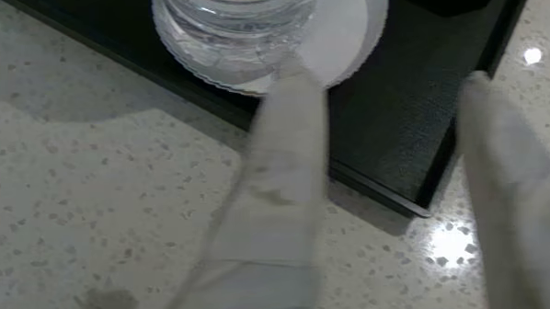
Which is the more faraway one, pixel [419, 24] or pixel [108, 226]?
pixel [419, 24]

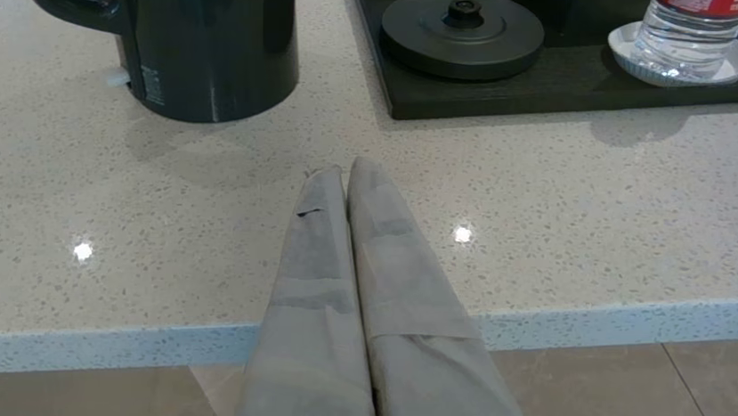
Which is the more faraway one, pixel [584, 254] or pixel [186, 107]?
pixel [186, 107]

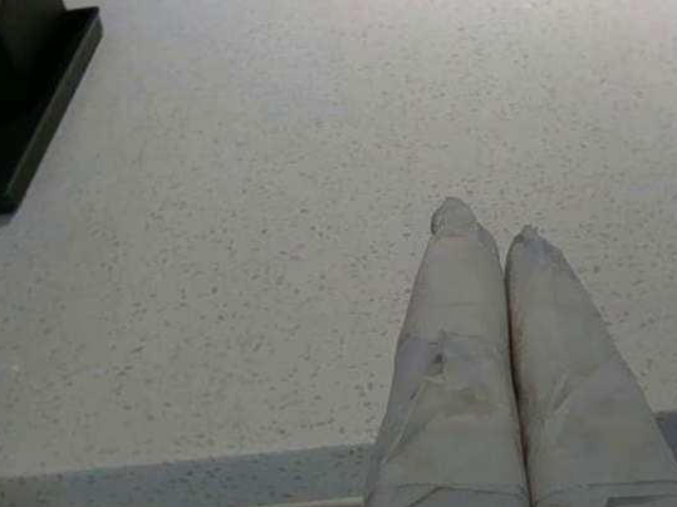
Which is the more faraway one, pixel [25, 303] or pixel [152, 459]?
pixel [25, 303]

